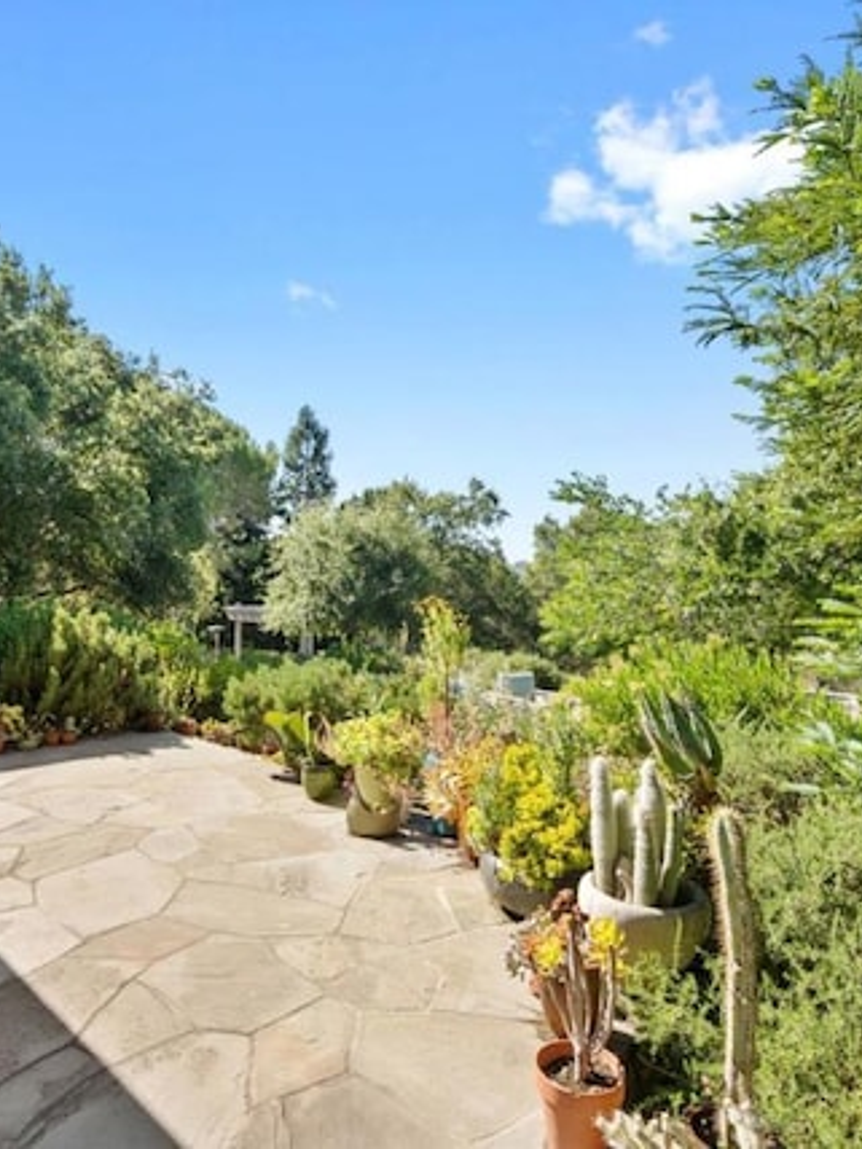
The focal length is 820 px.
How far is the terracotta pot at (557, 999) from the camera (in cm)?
245.7
